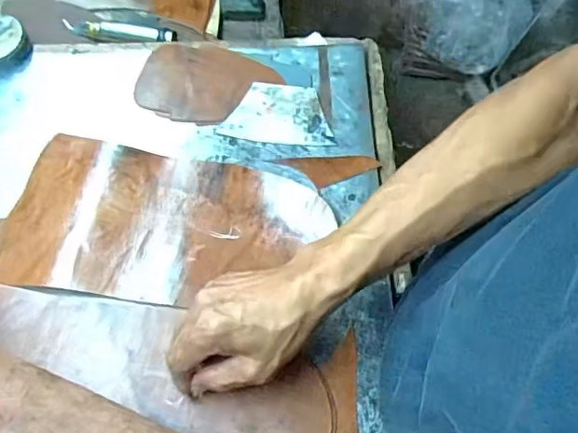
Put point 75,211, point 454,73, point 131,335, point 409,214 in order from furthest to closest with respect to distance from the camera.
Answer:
1. point 454,73
2. point 75,211
3. point 131,335
4. point 409,214

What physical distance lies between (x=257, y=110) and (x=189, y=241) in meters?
0.17

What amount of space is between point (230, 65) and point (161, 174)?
0.505ft

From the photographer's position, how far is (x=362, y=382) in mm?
436

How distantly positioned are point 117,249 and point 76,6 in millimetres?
372

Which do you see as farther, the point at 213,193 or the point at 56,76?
the point at 56,76

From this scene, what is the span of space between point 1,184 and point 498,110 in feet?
1.48

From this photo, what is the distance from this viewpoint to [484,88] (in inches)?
68.55

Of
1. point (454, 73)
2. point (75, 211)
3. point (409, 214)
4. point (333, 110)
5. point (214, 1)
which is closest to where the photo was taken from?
point (409, 214)

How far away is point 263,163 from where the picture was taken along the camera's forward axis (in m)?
0.54

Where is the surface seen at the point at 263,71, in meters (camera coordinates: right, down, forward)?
(-0.028, -0.161, 0.590)

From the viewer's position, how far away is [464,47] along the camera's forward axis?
5.479 ft

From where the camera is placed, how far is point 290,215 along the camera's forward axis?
0.50 metres

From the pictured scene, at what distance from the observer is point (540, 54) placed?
5.752 ft

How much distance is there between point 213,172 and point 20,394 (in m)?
0.26

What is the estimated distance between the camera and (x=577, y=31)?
165.6 cm

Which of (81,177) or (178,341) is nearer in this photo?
(178,341)

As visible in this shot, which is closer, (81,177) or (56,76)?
(81,177)

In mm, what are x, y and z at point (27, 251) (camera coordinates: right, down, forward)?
(-234, 31, 477)

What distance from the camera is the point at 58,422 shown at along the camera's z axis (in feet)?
1.15

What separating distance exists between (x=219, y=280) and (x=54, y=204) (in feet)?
0.67

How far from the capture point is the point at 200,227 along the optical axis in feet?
1.64

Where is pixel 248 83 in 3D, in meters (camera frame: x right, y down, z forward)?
(-0.044, -0.145, 0.582)
